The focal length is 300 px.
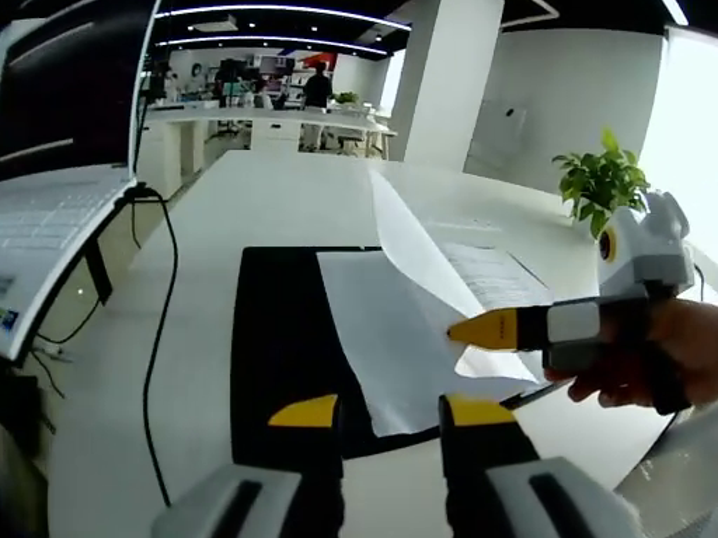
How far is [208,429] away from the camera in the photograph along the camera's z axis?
0.19m

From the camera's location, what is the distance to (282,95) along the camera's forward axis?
12.975 ft

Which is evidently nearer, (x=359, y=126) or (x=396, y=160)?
(x=359, y=126)

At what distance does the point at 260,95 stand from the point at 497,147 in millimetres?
3220

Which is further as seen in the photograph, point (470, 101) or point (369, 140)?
point (369, 140)

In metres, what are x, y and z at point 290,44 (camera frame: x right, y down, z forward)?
(-1.711, -5.055, 5.171)

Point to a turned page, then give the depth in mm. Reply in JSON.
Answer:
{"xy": [387, 348], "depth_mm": 296}

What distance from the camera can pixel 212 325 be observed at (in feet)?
0.94

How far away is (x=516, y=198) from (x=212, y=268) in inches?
42.70

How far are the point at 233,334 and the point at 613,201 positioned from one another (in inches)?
37.09

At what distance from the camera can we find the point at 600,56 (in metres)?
1.55

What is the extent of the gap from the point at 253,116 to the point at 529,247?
227.0cm

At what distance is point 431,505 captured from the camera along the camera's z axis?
0.16m

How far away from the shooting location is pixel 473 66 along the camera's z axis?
234.3cm

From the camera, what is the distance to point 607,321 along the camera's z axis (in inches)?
4.72

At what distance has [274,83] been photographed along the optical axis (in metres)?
3.94

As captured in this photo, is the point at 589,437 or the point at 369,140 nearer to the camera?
the point at 589,437

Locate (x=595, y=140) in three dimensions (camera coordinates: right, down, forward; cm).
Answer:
(212.9, -118.5, 187.1)
